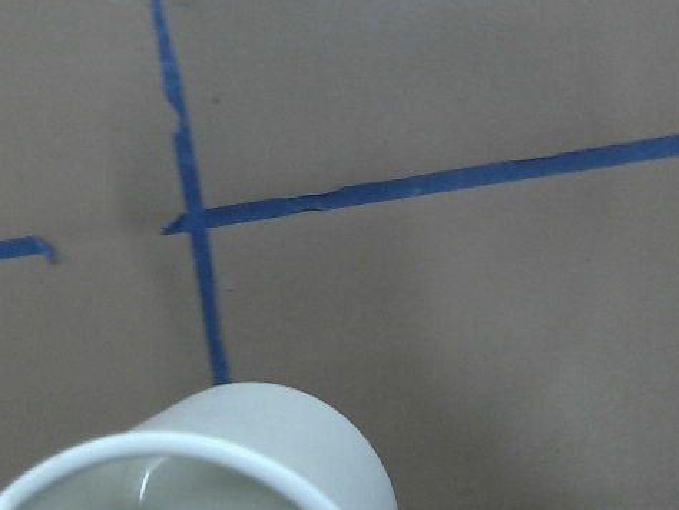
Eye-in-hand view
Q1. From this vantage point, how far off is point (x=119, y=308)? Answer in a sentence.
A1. It's 34.4 centimeters away.

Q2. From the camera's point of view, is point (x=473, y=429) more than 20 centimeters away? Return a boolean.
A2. true

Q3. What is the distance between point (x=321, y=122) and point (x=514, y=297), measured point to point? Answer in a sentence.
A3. They're about 12.7 centimeters apart.

